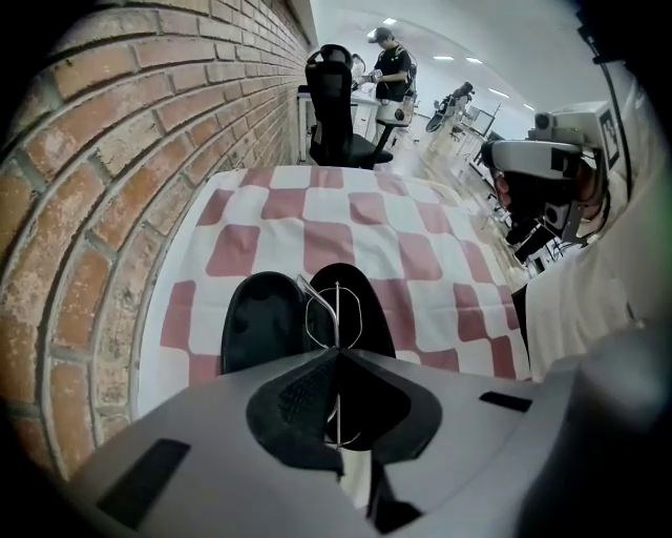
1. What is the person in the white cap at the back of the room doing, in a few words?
The cap is dark; they're standing, looking down at their hands.
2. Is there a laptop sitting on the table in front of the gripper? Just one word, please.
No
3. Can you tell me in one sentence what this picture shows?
A gripper reaches over a table with a checked cloth, where thin wire-framed glasses are at an open black case, with a brick wall on the left and people working in a bright room behind.
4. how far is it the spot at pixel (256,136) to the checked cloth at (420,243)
The segment joining the spot at pixel (256,136) and the checked cloth at (420,243) has a length of 67.8 centimeters.
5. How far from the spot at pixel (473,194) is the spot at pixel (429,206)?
The distance separating the spot at pixel (429,206) and the spot at pixel (473,194) is roughly 268.2 centimeters.
